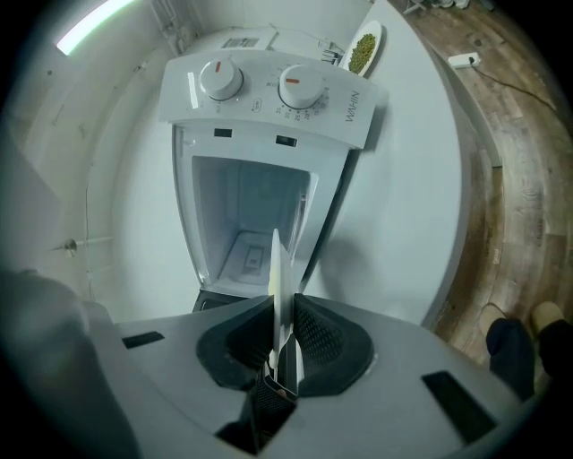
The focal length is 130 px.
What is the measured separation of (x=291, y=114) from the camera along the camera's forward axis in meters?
0.109

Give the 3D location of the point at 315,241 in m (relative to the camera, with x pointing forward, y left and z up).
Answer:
(0.230, -0.049, -0.020)

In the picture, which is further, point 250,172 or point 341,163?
point 250,172

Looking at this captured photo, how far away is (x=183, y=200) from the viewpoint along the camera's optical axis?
0.591 ft

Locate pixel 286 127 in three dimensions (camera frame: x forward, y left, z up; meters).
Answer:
(0.140, 0.001, 0.122)

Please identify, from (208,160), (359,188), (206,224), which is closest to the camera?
(359,188)

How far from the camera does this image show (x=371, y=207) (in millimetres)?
132

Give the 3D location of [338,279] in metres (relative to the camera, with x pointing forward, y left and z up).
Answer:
(0.175, -0.071, -0.068)

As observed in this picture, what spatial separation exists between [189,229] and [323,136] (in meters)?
0.250

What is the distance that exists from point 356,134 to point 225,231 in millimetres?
391

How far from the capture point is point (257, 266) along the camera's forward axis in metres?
0.409

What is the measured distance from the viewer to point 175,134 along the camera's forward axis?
5.06 inches

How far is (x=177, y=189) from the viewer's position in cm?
17.0

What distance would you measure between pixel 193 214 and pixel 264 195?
10.89 inches

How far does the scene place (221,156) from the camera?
15.5cm

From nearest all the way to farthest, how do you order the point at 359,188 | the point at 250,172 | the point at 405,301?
the point at 405,301 < the point at 359,188 < the point at 250,172

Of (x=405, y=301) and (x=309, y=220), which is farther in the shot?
(x=309, y=220)

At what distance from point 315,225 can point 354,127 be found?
143 millimetres

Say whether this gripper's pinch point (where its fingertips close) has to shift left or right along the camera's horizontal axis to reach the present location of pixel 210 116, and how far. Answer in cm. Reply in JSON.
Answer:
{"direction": "left", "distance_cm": 7.2}

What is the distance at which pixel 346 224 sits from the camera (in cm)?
17.6

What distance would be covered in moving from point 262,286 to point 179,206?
251 millimetres

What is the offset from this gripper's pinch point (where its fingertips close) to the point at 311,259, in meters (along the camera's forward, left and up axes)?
(0.182, -0.059, -0.011)

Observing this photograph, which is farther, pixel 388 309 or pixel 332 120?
pixel 332 120

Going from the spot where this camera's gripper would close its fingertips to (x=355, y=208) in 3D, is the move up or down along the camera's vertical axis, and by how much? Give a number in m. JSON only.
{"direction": "up", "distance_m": 0.080}

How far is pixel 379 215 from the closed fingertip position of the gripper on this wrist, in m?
0.119

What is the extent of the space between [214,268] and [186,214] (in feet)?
0.515

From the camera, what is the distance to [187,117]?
10.1 cm
